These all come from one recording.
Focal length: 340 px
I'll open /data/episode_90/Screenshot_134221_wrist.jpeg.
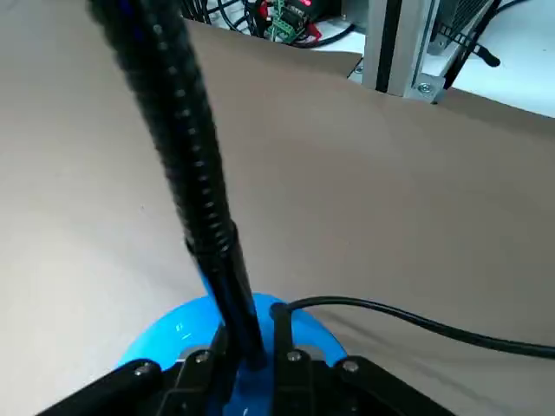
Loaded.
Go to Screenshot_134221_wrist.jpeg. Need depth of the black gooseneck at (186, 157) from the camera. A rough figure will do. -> Roughly 6 centimetres
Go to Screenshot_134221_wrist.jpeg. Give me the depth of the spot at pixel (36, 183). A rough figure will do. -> Roughly 29 centimetres
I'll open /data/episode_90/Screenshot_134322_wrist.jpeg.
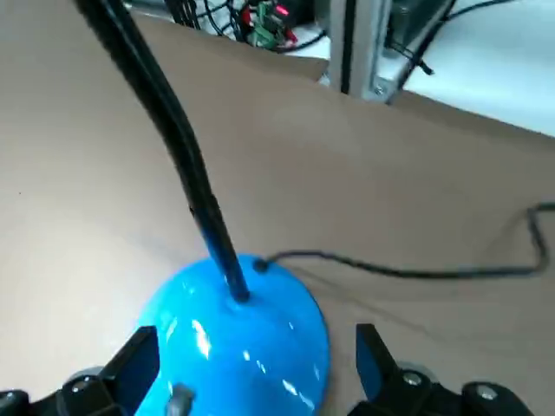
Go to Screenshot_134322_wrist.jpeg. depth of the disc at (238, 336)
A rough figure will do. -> Roughly 22 centimetres
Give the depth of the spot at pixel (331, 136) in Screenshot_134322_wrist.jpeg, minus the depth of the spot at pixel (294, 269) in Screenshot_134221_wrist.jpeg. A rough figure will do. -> 12 centimetres
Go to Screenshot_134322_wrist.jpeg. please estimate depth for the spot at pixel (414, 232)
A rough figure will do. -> Roughly 27 centimetres
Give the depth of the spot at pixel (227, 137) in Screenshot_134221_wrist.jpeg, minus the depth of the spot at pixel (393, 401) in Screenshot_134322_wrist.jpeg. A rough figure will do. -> 21 centimetres
